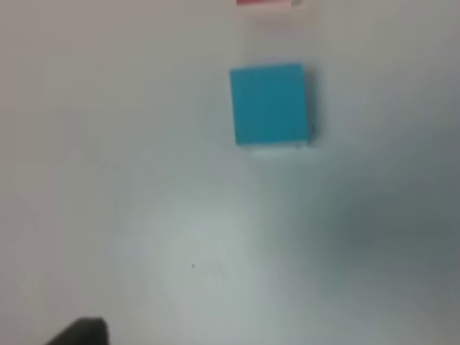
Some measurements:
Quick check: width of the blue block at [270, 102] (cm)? Maybe 4.1 centimeters.
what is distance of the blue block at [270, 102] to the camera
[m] 0.281 meters.
